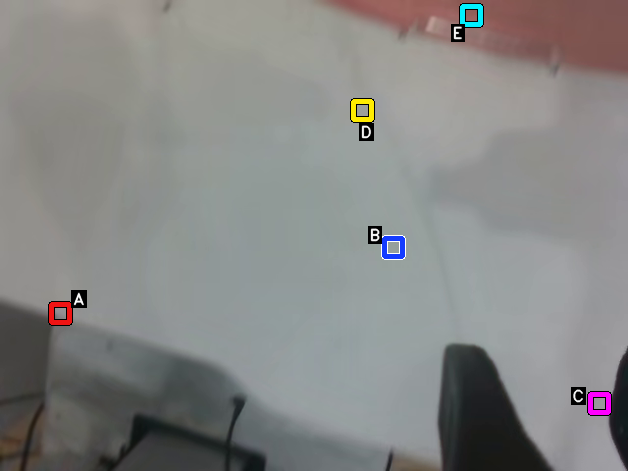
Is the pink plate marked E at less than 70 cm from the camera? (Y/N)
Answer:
Y
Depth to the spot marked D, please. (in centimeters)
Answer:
~37.3 cm
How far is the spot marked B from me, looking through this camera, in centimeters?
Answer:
~39.0 cm
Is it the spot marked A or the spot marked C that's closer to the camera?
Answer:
The spot marked C
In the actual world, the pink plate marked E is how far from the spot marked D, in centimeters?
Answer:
~8.1 cm
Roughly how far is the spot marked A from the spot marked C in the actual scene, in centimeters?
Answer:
~38.9 cm
